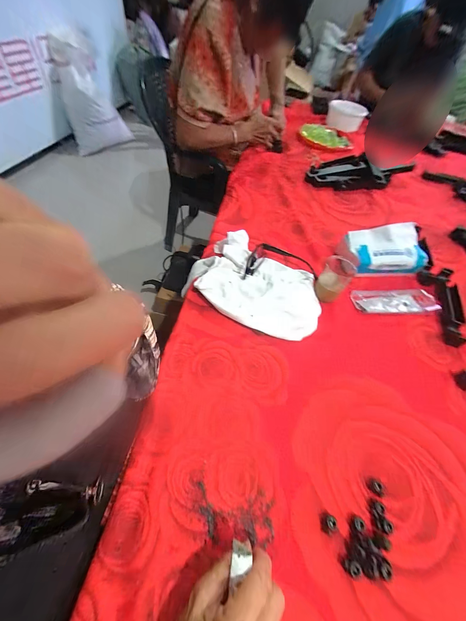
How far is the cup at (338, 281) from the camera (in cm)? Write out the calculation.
Edge pixels: (346, 258), (320, 302)
Actual size: about 9.6 cm
Apparent size = sqrt((346 - 320)^2 + (302 - 258)^2) = 51 px
Focal length: about 240 px
Distance = focal length * actual size / apparent size = 240 * 9.6 / 51 = 45.2 cm
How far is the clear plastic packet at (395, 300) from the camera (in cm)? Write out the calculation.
Edge pixels: (353, 304), (436, 301)
Actual size: about 16.6 cm
Apparent size = sqrt((436 - 353)^2 + (304 - 301)^2) = 83 px
Distance = focal length * actual size / apparent size = 240 * 16.6 / 83 = 48.0 cm
